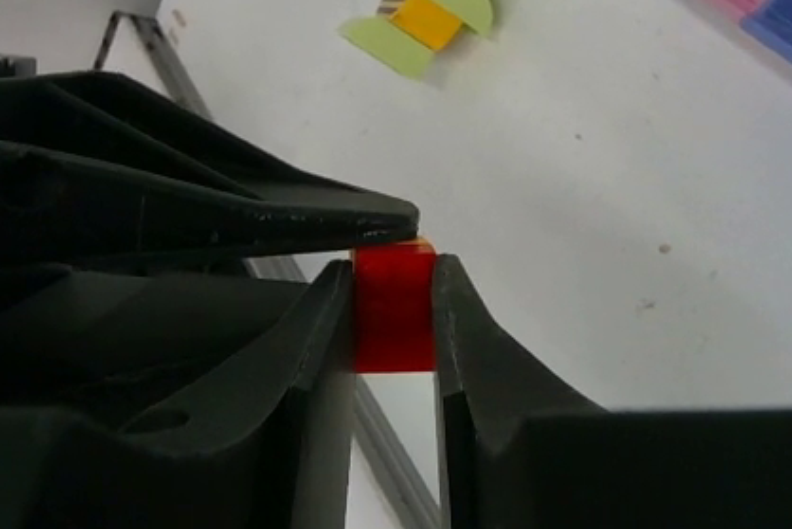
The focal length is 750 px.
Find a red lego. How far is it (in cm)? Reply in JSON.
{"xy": [393, 313], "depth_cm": 13.7}
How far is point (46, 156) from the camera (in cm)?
11.0
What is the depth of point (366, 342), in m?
0.137
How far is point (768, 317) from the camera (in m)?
0.301
